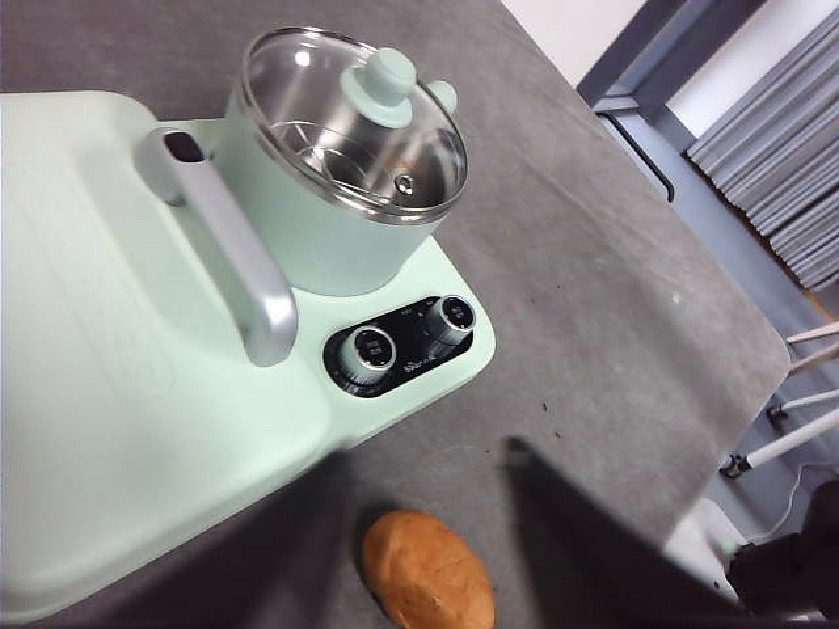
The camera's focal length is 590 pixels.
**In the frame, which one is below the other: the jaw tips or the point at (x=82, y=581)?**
the point at (x=82, y=581)

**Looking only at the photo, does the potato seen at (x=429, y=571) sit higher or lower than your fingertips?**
lower

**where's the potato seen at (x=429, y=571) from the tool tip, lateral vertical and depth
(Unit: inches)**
0.0 to the left; 7.4 down; 6.5 forward

